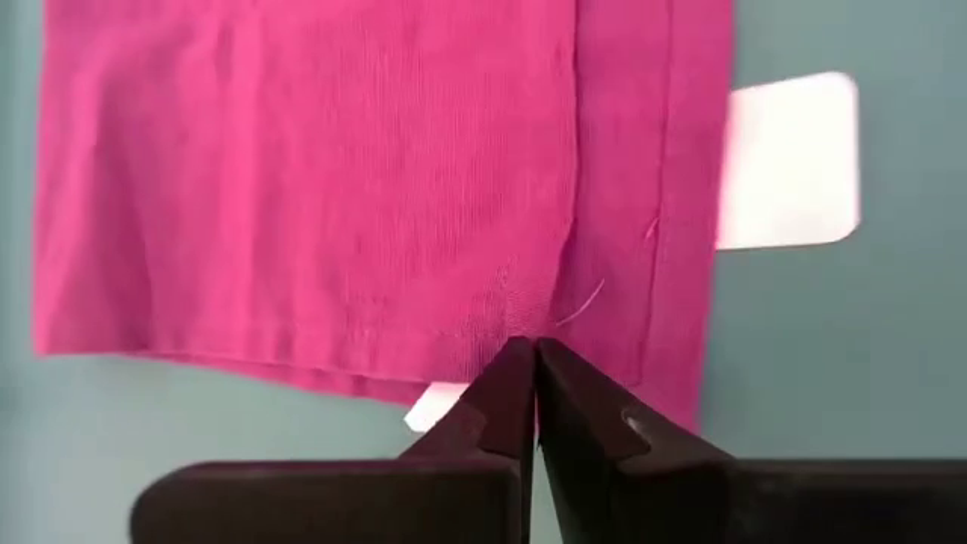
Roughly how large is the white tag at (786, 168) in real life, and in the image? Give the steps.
True span ≈ 3.7 cm
Opposite edges: (784, 80), (789, 245)
Span in the image = sqrt((789 - 784)^2 + (245 - 80)^2) = 165 px
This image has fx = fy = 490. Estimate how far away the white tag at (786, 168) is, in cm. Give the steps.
Distance from the camera = focal length * true span / span in the image = 490 * 3.7 / 165 = 11.0 cm
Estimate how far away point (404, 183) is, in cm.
13.6
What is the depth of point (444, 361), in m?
0.132
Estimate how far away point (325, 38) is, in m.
0.145
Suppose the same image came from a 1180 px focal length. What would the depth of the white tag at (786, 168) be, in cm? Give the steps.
Distance from the camera = focal length * true span / span in the image = 1180 * 3.7 / 165 = 26.5 cm
